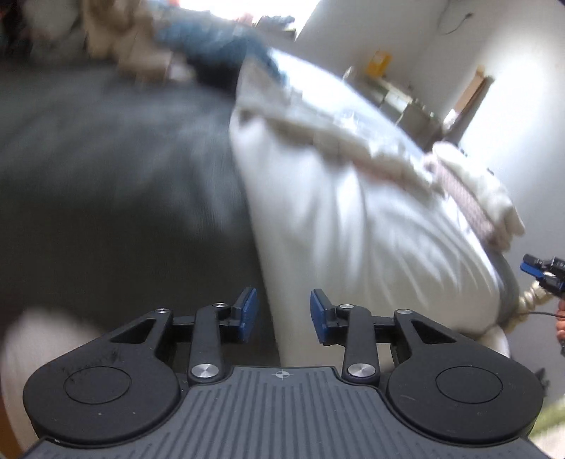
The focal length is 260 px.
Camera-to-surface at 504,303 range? 393 mm.
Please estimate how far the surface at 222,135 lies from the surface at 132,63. 224 mm.
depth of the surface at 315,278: 206 mm.
